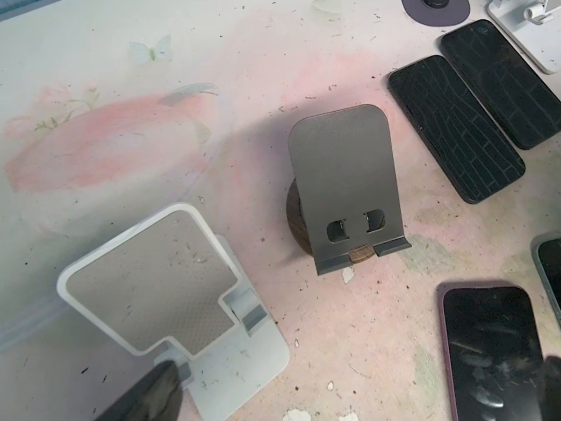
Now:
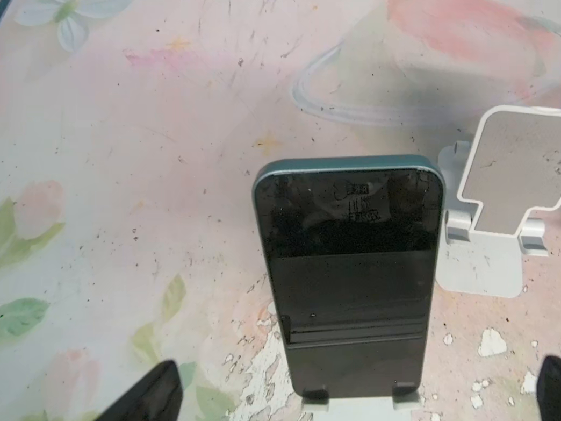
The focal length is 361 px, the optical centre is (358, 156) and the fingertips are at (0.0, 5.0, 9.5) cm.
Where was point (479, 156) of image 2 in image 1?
[107, 317]
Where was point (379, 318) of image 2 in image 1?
out of view
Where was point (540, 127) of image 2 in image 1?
[133, 253]
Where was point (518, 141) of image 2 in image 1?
[127, 276]
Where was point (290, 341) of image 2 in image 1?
out of view
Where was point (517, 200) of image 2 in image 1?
[197, 307]
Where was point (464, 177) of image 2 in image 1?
[120, 340]
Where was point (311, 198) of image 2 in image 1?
out of view
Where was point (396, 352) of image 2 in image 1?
out of view
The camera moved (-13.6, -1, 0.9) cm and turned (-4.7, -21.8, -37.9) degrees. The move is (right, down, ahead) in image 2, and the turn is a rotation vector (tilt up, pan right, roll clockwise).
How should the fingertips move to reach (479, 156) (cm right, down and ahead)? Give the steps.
Same point in image 1: (107, 317)
Lens distortion: small
With the camera's turn undone = (107, 317) rotated by (4.7, 21.8, 37.9) degrees = (243, 147)
Parallax in x = 243 - 479 = -236 px
Pixels from centre = 243 - 358 = -115 px
Depth = (focal length · move right - pixels from centre · move ahead) / parallax = (361 · (-13.6) - (-115) · 0.9) / (-236) = (-4909.6 - (-103.5)) / (-236) = -4806.1 / (-236) = 20.4 cm
Right of the camera = (x - centre x) · depth / focal length = (479 - 358) · 20.4 / 361 = 6.8 cm
Down from the camera = (y - centre y) · depth / focal length = (156 - 156) · 20.4 / 361 = 0.0 cm
From the fingertips = (right, down, depth) - fingertips = (6.8, 0.0, 20.4) - (0.0, 5.0, 9.5) = (6.8, -5.0, 10.9) cm
Between the fingers? no
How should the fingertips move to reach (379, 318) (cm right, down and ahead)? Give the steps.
Same point in image 1: out of view, so can't triangulate
Depth ≈ 16.7 cm
Right of the camera ≈ 0.9 cm
Down from the camera ≈ 6.9 cm
From the fingertips = (right, down, depth) - fingertips = (0.9, 6.9, 16.7) - (0.0, 5.0, 9.5) = (0.9, 1.9, 7.2) cm
Between the fingers? no
